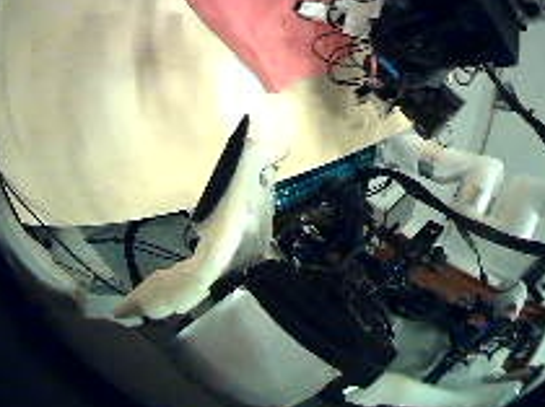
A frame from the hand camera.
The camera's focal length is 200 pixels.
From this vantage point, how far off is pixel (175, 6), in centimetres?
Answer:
around 12.7cm
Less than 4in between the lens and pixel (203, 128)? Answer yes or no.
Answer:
no
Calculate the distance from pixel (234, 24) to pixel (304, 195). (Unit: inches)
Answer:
around 14.6in
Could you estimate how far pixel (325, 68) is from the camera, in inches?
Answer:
around 9.1in
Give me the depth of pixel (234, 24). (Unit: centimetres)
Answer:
around 14.8cm
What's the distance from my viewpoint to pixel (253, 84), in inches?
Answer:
around 8.5in
